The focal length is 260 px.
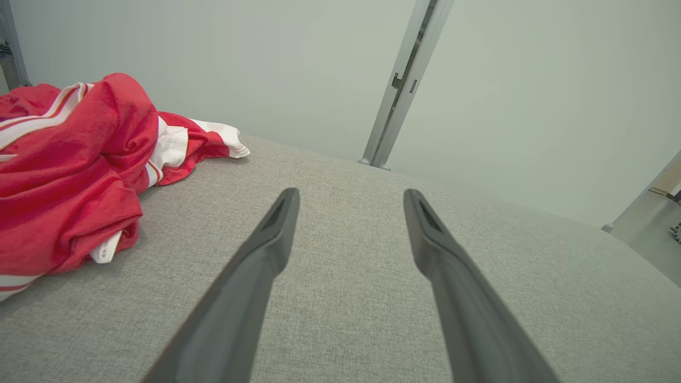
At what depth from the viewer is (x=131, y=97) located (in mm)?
233

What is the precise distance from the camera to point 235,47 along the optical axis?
0.65 meters

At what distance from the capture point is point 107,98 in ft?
0.70

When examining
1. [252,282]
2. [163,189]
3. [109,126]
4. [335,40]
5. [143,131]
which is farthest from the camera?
[335,40]

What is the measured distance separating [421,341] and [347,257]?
0.10 meters

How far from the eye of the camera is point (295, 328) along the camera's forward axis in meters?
0.20

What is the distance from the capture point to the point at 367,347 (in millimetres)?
199

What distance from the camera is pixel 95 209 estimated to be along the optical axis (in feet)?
0.59

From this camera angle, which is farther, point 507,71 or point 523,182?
point 523,182

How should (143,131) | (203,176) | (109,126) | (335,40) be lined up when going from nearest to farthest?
(109,126) < (143,131) < (203,176) < (335,40)

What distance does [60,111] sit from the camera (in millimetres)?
233

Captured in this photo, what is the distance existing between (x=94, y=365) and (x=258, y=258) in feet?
0.57

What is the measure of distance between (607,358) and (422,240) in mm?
338

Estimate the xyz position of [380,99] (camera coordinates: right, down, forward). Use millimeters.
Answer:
(110, -233, 718)

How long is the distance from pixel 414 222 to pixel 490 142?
822mm

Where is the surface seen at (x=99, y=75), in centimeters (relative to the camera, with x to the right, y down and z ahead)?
(-66.2, -29.8, 67.7)

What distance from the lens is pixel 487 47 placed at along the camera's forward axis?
645 mm

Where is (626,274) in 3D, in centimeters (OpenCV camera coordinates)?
(47.5, 15.1, 40.3)

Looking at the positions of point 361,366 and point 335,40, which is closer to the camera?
point 361,366

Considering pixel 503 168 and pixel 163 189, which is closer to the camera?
pixel 163 189

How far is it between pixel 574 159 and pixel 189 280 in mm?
1077

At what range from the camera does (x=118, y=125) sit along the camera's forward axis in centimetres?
22.3

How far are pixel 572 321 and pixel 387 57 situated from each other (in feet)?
2.07
